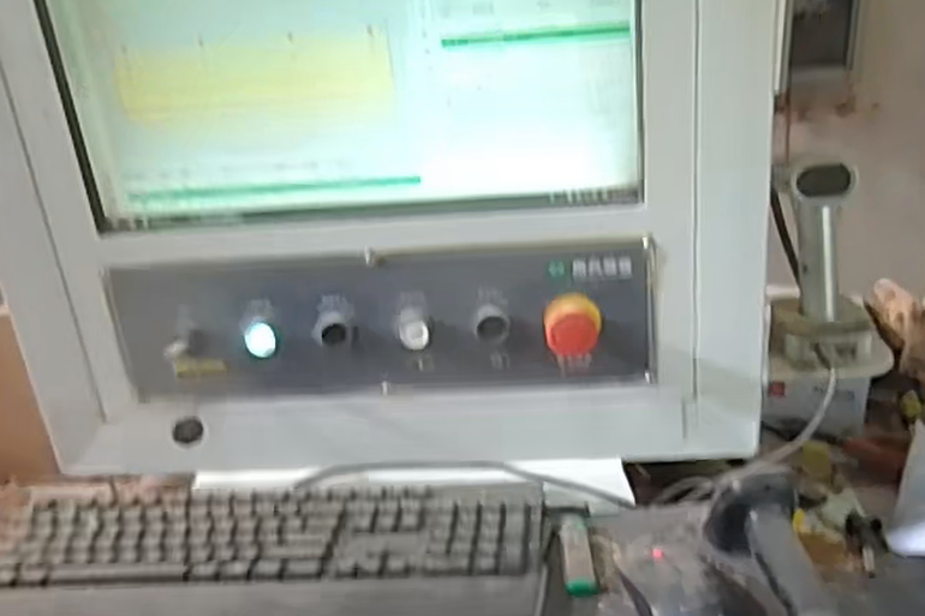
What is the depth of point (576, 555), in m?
0.650
